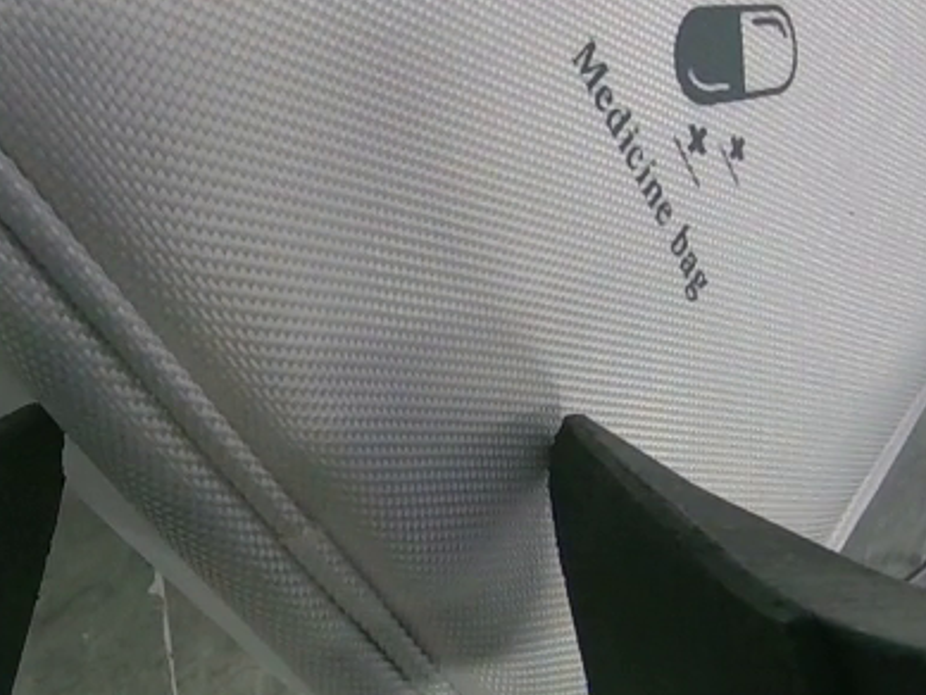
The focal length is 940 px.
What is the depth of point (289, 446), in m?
0.122
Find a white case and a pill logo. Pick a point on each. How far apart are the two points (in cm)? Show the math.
White case: at (220, 84), depth: about 11.3 cm
Pill logo: at (734, 51), depth: about 16.9 cm
Difference in the image plane: about 8.9 cm
Depth difference = 16.9 - 11.3 = 5.6 cm
Total distance = sqrt(difference in the image plane^2 + depth difference^2) = sqrt(8.9^2 + 5.6^2) = 10.5 cm
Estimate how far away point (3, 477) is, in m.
0.123
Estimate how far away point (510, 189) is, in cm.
14.1
